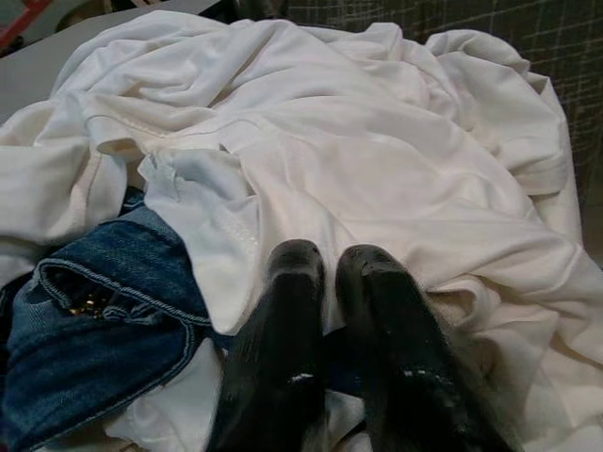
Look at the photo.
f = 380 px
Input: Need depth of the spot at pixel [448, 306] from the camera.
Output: 11.0 cm.
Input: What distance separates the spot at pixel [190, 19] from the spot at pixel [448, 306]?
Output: 28.6 cm.
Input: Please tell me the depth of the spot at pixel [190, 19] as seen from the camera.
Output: 29.3 cm.
